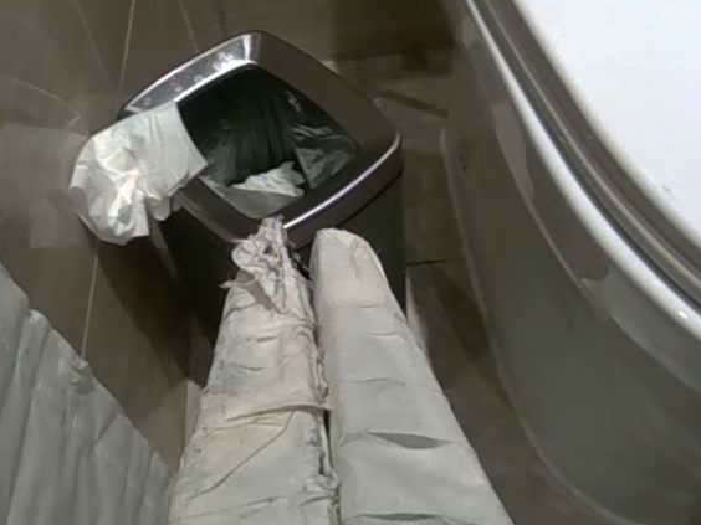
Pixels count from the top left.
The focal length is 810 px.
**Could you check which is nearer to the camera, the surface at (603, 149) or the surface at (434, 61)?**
The closer one is the surface at (603, 149).

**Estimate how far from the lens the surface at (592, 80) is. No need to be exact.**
Its depth is about 43 centimeters.

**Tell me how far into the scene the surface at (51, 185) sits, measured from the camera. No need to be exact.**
54 centimeters, roughly.

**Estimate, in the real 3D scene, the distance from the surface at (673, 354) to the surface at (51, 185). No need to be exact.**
Approximately 40 centimeters.

